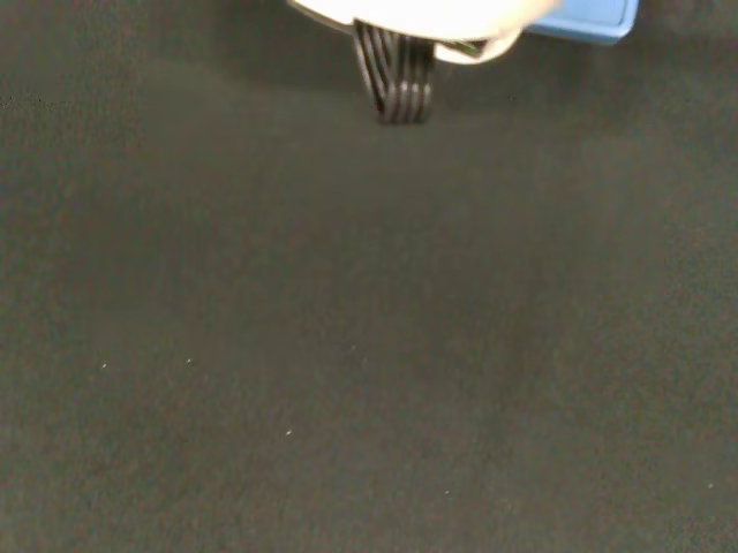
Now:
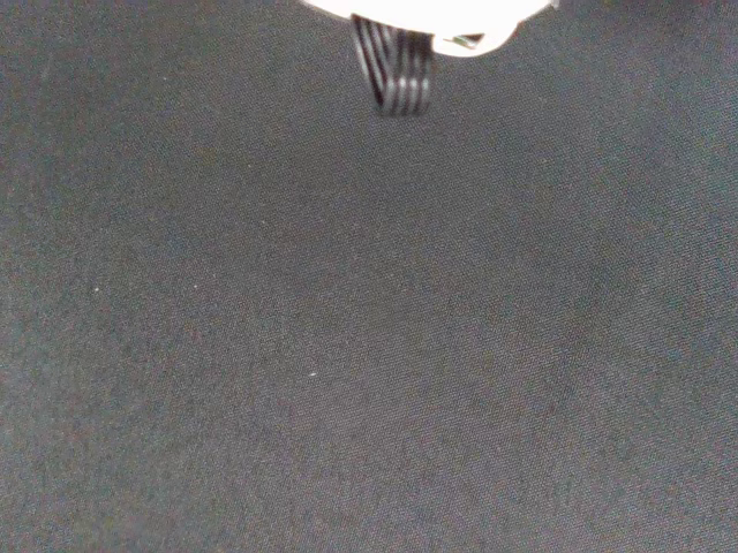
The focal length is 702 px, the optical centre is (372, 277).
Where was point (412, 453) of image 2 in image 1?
[375, 498]
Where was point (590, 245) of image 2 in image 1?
[512, 322]
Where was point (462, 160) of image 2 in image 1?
[409, 258]
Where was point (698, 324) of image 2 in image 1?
[599, 383]
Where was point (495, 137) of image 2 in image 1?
[433, 240]
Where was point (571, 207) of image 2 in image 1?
[495, 293]
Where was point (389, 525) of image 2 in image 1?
out of view
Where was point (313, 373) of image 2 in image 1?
[292, 433]
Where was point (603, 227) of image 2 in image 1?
[521, 308]
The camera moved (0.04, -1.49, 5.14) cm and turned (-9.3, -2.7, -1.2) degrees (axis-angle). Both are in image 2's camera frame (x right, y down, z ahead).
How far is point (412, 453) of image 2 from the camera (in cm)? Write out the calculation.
Same point in image 1: (375, 498)
Lens distortion: small
Without the rotation = (375, 498) rotated by (9.3, 2.7, 1.2) degrees = (404, 378)
Disparity in y = 378 - 453 = -75 px
Pixels from centre = 378 - 277 = 101 px
Depth = (focal length · move down - pixels from centre · move ahead) / disparity = (702 · (-1.49) - 101 · 5.14) / (-75) = (-1045.98 - 519.14) / (-75) = -1565.12 / (-75) = 20.9 cm
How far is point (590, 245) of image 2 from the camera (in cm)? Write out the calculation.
Same point in image 1: (512, 322)
Lens distortion: small
Without the rotation = (512, 322) rotated by (9.3, 2.7, 1.2) degrees = (547, 211)
Disparity in x = 547 - 590 = -43 px
Pixels from centre = 547 - 372 = 175 px
Depth = (focal length · move right - pixels from centre · move ahead) / disparity = (702 · 0.04 - 175 · 5.14) / (-43) = (28.08 - 899.5) / (-43) = -871.42 / (-43) = 20.3 cm
